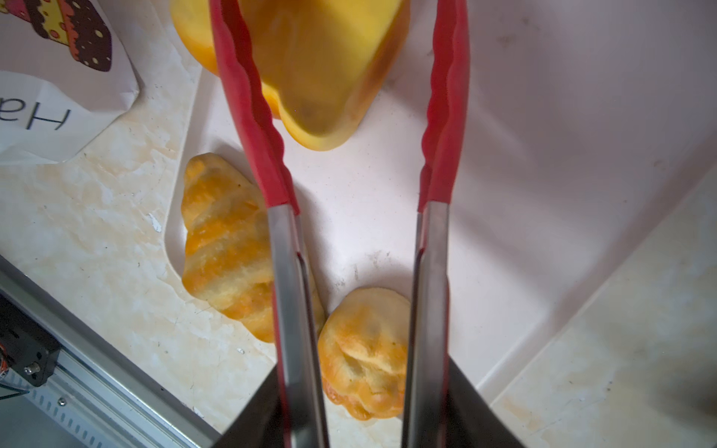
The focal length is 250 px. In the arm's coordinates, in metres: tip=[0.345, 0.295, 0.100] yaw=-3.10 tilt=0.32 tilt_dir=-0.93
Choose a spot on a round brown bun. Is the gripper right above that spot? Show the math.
Round brown bun: pixel (364, 333)
Going straight down, the gripper lands at: (384, 271)
Error right in the picture: about -0.007 m
Error up in the picture: about -0.020 m
Picture right, in the arm's axes = (cos(yaw), sin(yaw)) = (cos(-3.10), sin(-3.10)) = (-0.999, -0.042)
Picture up, in the arm's axes = (-sin(yaw), cos(yaw)) = (0.042, -0.999)
Move = error right * picture right + error up * picture up = -0.007 * (-0.999, -0.042) + (-0.020) * (0.042, -0.999) = (0.006, 0.020) m
New position = tip + move = (0.345, 0.295) + (0.006, 0.020) = (0.351, 0.315) m
Length of the move = sqrt(0.006^2 + 0.020^2) = 0.021 m
Lined up (within 0.02 m)? 0.021 >= 0.02, so no
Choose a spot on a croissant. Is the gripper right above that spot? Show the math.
Croissant: pixel (227, 276)
Going straight down, the gripper lands at: (384, 271)
Error right in the picture: about -0.087 m
Error up in the picture: about 0.010 m
Picture right, in the arm's axes = (cos(yaw), sin(yaw)) = (cos(-3.10), sin(-3.10)) = (-0.999, -0.042)
Picture up, in the arm's axes = (-sin(yaw), cos(yaw)) = (0.042, -0.999)
Move = error right * picture right + error up * picture up = -0.087 * (-0.999, -0.042) + 0.010 * (0.042, -0.999) = (0.087, -0.006) m
New position = tip + move = (0.345, 0.295) + (0.087, -0.006) = (0.432, 0.289) m
Length of the move = sqrt(0.087^2 + (-0.006)^2) = 0.087 m
Lined up (within 0.02 m)? 0.087 >= 0.02, so no
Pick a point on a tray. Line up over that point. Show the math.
Tray: pixel (591, 128)
Going straight down, the gripper lands at: (384, 271)
Error right in the picture: about 0.111 m
Error up in the picture: about 0.089 m
Picture right, in the arm's axes = (cos(yaw), sin(yaw)) = (cos(-3.10), sin(-3.10)) = (-0.999, -0.042)
Picture up, in the arm's axes = (-sin(yaw), cos(yaw)) = (0.042, -0.999)
Move = error right * picture right + error up * picture up = 0.111 * (-0.999, -0.042) + 0.089 * (0.042, -0.999) = (-0.107, -0.094) m
New position = tip + move = (0.345, 0.295) + (-0.107, -0.094) = (0.238, 0.201) m
Length of the move = sqrt((-0.107)^2 + (-0.094)^2) = 0.142 m
Lined up before moving (within 0.02 m)? 0.142 >= 0.02, so no
